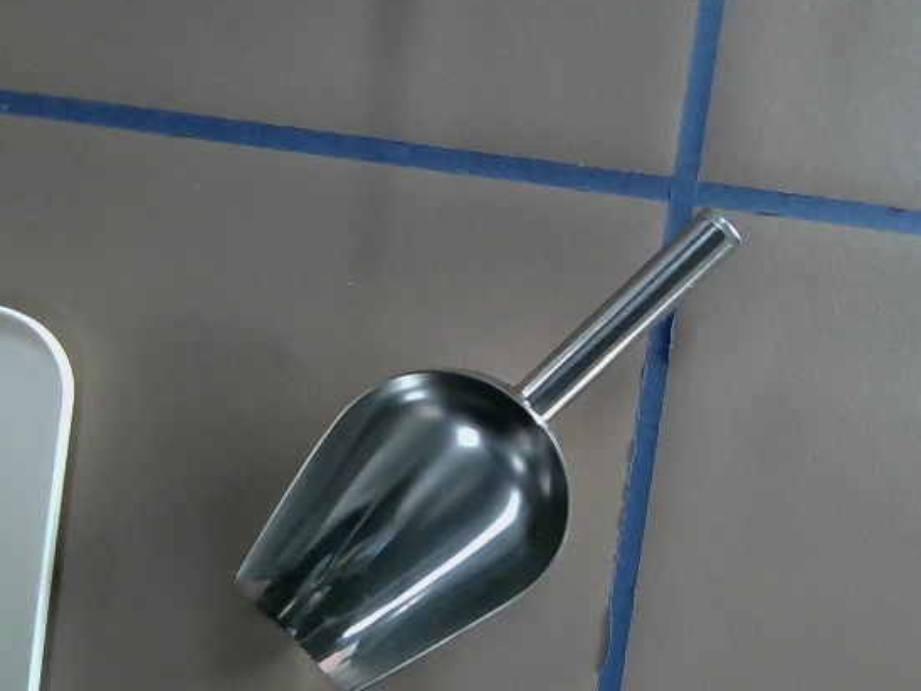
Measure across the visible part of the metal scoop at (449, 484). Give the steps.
Actual size ≈ 23.4 cm
Edges: (296, 638), (719, 215)
Size in pixels = √((719 − 296)² + (638 − 215)²) = 598 px
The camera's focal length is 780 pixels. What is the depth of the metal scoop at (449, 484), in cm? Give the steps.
Depth = focal length × actual size / size in pixels = 780 × 23.4 / 598 = 30.5 cm
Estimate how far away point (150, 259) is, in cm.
33.1
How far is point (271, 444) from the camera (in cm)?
33.4
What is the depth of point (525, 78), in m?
0.324
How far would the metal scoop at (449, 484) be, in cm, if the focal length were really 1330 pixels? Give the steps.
Depth = focal length × actual size / size in pixels = 1330 × 23.4 / 598 = 52.0 cm
